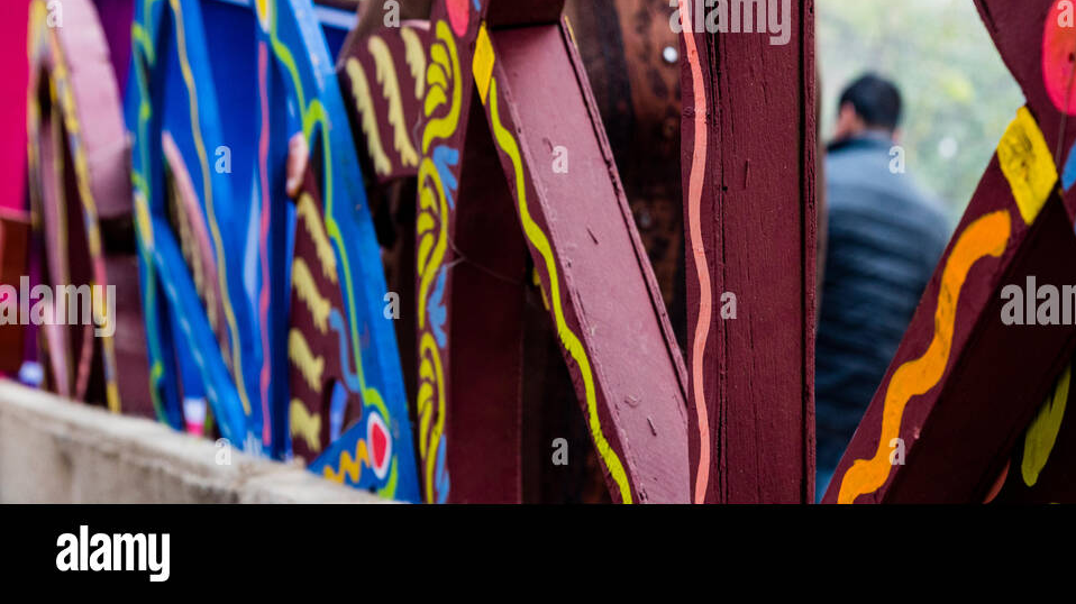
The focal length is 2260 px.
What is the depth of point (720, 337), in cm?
200.1
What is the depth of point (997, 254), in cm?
176.4
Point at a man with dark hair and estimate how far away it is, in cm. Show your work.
Location: (866, 261)
Opposite edges: (819, 495), (886, 80)
Apparent size = √((886 - 819)² + (495 - 80)²) = 420 px
Real size ≈ 77.0 cm
Distance from the camera = focal length · real size / apparent size = 2260 · 77.0 / 420 = 414.3 cm
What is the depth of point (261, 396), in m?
2.879
